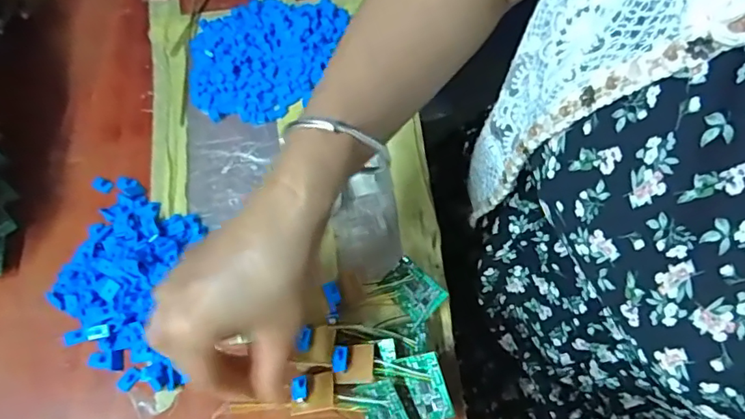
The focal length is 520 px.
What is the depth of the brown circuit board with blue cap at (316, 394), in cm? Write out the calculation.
Opposite edges: (314, 373), (314, 413)
Real size: about 2.6 cm
Size in pixels = 413 - 373 = 40 px
Distance = focal length * real size / size in pixels = 520 * 2.6 / 40 = 33.8 cm
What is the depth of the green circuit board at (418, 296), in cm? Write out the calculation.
Opposite edges: (392, 271), (435, 312)
Real size: about 4.1 cm
Size in pixels = sqrt((435 - 392)^2 + (312 - 271)^2) = 59 px
Distance = focal length * real size / size in pixels = 520 * 4.1 / 59 = 36.1 cm
